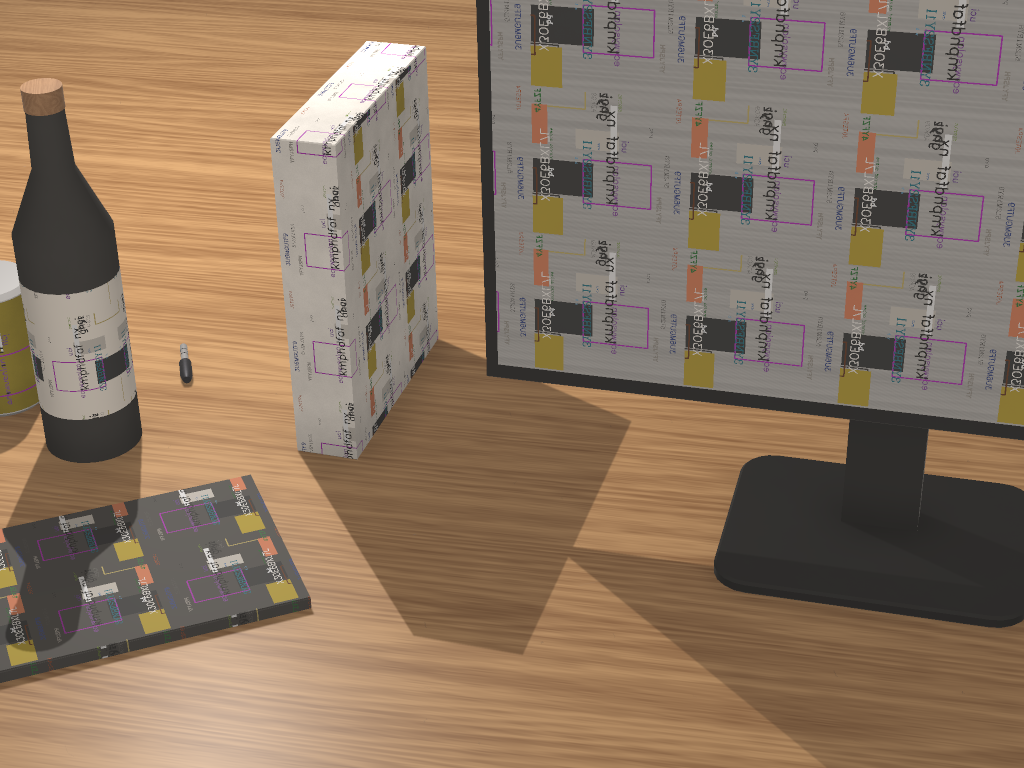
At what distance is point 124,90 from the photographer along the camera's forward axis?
86.19 inches

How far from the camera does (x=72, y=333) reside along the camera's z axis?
147.3 cm

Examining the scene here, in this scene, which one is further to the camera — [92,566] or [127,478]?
[127,478]

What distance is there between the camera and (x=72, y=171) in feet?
4.719

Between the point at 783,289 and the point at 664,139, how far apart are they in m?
0.134

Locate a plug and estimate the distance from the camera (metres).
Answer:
(185, 364), 1.641 metres

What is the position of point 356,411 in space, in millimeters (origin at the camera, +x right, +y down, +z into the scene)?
(-121, 21, 1512)

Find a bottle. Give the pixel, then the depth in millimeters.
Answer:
(72, 295), 1457 millimeters

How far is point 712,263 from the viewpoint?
1338 millimetres

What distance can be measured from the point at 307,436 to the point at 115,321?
0.173 metres

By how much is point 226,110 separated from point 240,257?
35.8 cm

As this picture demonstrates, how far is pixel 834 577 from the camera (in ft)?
4.496

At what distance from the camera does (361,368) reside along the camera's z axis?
59.42 inches

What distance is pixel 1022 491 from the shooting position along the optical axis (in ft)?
4.783

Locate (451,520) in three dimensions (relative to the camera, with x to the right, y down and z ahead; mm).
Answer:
(-45, 102, 1456)

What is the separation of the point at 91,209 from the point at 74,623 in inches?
12.33

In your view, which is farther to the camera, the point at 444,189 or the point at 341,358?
the point at 444,189

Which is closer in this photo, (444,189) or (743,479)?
(743,479)

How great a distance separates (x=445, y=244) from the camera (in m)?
1.847
